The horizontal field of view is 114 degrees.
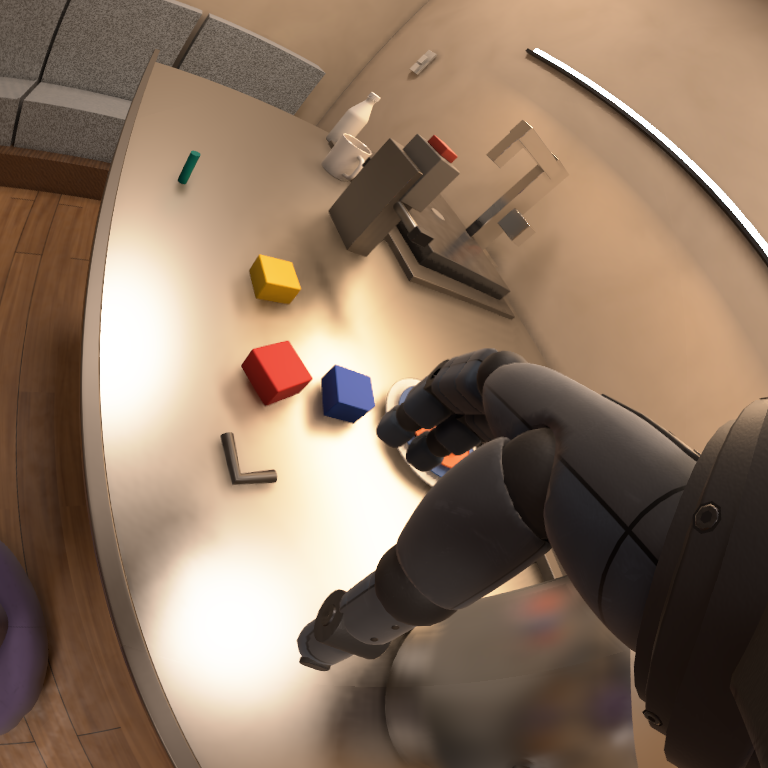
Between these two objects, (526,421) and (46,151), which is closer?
(526,421)

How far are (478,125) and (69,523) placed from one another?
1.96 meters

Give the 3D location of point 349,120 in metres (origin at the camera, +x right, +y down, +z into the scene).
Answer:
(-0.099, -0.754, 0.924)

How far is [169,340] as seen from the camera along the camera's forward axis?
323 millimetres

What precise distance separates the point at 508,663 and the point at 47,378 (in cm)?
137.4

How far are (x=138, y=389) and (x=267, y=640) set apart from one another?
0.740 feet

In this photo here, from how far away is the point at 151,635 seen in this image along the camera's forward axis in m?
0.18

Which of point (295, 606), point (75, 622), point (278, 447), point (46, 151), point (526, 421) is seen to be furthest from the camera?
point (46, 151)

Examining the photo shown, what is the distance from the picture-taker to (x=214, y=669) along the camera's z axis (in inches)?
7.79

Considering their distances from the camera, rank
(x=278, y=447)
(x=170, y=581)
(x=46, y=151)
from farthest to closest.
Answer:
1. (x=46, y=151)
2. (x=278, y=447)
3. (x=170, y=581)

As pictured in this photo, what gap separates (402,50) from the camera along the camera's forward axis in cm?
156.5

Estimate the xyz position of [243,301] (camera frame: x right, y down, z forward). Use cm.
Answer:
(-16.1, -9.5, 41.7)

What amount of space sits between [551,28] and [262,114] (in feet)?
4.21

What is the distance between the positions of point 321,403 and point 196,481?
6.74 inches

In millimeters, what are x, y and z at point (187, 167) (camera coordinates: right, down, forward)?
(-275, -303, 432)

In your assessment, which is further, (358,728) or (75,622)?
(75,622)

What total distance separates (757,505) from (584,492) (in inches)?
1.16

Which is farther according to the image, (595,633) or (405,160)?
(405,160)

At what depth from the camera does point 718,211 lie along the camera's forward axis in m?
0.72

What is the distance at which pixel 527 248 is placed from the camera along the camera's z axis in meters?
1.17

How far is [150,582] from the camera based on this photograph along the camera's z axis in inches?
8.14

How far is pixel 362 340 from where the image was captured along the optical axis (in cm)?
53.1

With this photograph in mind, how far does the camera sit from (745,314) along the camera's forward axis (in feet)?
2.29
